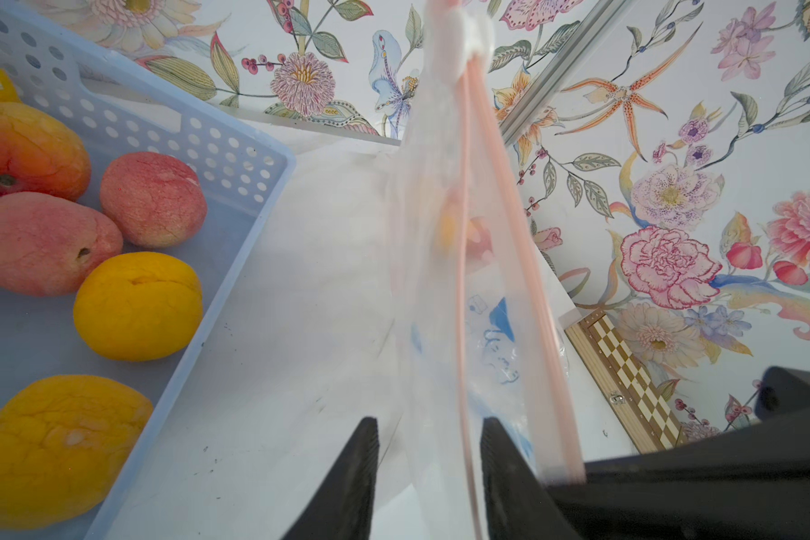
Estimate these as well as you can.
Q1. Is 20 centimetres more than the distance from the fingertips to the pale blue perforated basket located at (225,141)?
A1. No.

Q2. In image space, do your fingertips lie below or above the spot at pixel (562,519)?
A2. Above.

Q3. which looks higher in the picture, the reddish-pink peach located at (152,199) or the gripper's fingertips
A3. The reddish-pink peach located at (152,199).

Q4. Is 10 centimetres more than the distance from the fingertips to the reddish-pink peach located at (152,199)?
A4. No.

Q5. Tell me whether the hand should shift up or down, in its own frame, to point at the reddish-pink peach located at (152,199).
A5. Up.

